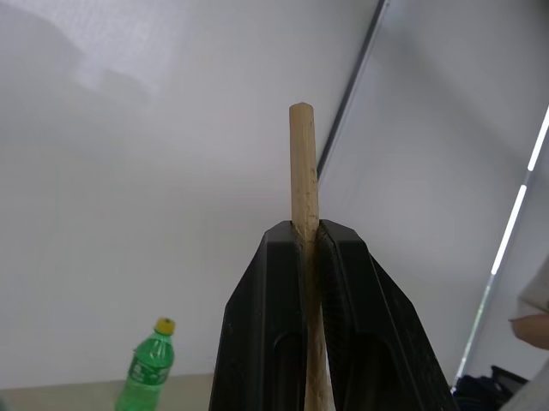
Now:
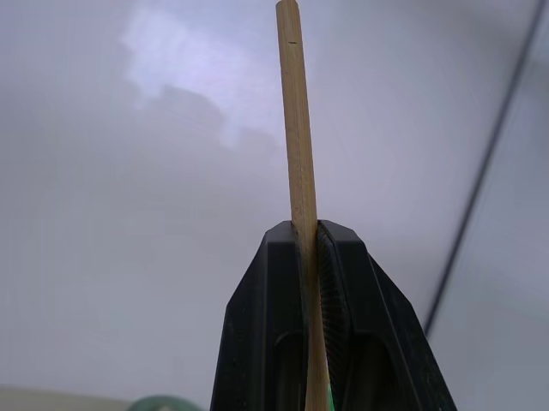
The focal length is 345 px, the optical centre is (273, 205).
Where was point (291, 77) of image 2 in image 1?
moved
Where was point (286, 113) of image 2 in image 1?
moved
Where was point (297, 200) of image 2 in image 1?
moved
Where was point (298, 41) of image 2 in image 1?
moved
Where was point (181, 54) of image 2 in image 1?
out of view
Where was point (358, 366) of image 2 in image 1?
on the gripper
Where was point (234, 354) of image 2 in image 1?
on the gripper
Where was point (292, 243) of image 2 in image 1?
on the gripper
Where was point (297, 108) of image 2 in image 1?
moved
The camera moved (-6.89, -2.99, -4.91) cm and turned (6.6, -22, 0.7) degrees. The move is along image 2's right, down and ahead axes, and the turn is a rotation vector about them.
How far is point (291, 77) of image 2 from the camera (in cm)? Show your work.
In image 1: it moved, so can't triangulate
Estimated depth ≈ 10.3 cm
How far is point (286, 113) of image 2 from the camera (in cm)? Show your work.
In image 1: it moved, so can't triangulate
Estimated depth ≈ 10.5 cm
